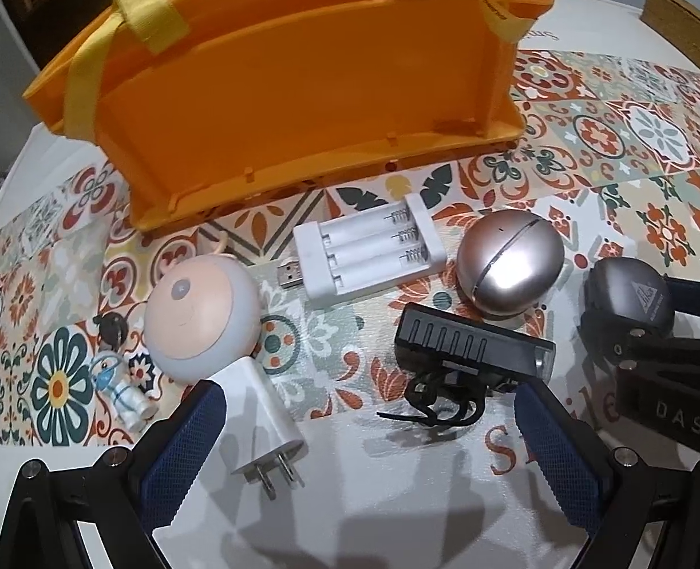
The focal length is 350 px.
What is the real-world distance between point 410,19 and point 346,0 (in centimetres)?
3.3

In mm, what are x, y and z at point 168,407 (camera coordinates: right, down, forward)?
(-105, 70, 174)

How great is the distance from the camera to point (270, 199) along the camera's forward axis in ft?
0.74

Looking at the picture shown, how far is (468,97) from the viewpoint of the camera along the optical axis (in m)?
0.19

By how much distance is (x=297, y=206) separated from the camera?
221 mm

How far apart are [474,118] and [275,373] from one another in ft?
0.66

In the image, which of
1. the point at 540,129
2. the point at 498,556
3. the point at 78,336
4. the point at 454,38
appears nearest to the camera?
the point at 498,556

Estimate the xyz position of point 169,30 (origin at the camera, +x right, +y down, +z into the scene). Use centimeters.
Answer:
(-7.8, -10.6, 10.4)

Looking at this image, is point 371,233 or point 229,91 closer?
point 229,91

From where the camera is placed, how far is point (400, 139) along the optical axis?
8.37 inches

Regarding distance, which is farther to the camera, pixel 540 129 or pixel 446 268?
pixel 540 129

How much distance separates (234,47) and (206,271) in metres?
0.11

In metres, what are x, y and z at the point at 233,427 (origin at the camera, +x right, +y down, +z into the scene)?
(-0.053, 0.064, 0.144)

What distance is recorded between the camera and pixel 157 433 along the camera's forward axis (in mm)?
79

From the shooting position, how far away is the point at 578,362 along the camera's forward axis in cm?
15.3

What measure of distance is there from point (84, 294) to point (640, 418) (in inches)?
13.28

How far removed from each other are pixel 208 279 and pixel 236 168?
84 millimetres

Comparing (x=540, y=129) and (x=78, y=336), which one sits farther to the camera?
(x=540, y=129)

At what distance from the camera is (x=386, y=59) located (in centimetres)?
15.6

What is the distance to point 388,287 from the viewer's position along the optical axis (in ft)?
0.61

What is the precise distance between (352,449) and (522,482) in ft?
0.28

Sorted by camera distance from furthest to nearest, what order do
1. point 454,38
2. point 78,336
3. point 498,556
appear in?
point 78,336
point 454,38
point 498,556

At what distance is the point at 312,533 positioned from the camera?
138 millimetres
